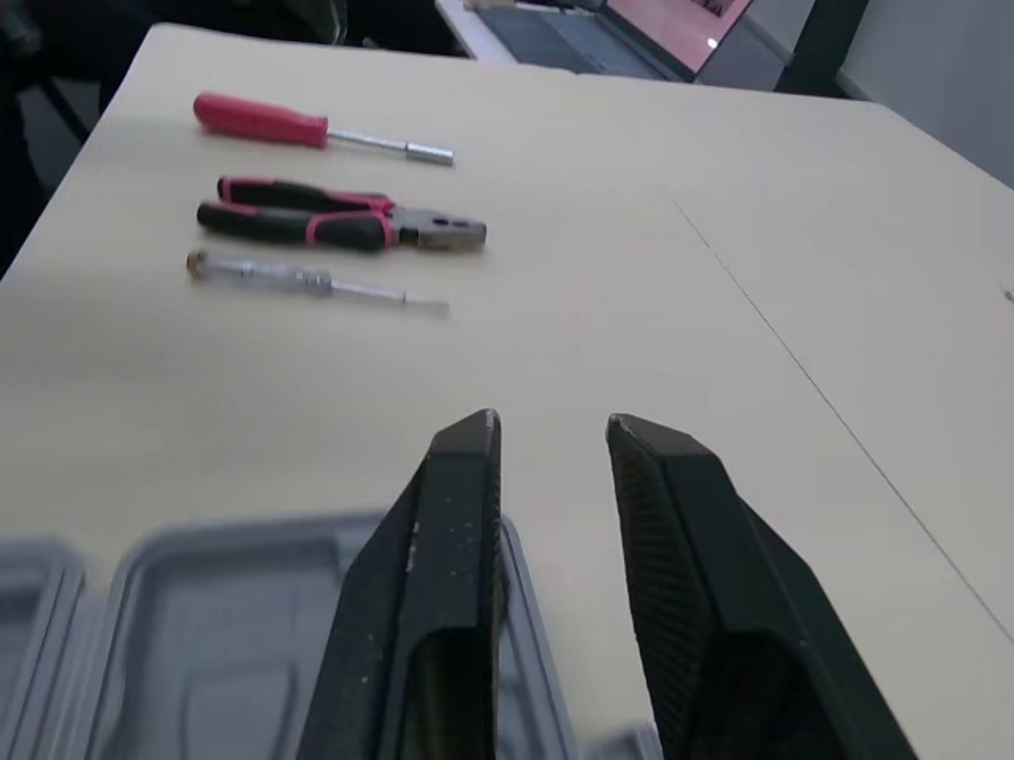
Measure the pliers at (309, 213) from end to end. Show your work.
Actual size: about 15.1 cm
Edges: (201, 203), (485, 231)
Size in the image = sqrt((485 - 201)^2 + (231 - 203)^2) = 285 px
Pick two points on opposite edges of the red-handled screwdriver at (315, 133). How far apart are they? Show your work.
Actual size: about 17.2 cm
Edges: (194, 108), (453, 162)
Size in the image = sqrt((453 - 194)^2 + (162 - 108)^2) = 265 px
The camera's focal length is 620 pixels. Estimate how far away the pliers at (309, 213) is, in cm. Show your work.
Distance = focal length * actual size / size in the image = 620 * 15.1 / 285 = 32.8 cm
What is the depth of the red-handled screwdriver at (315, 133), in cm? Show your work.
Distance = focal length * actual size / size in the image = 620 * 17.2 / 265 = 40.2 cm
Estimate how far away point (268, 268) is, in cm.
30.3
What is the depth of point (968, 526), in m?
0.262
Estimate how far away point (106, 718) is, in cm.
15.1
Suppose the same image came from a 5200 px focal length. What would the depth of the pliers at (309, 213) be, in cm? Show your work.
Distance = focal length * actual size / size in the image = 5200 * 15.1 / 285 = 275.5 cm
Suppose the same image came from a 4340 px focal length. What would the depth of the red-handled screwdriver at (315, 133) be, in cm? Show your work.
Distance = focal length * actual size / size in the image = 4340 * 17.2 / 265 = 281.7 cm
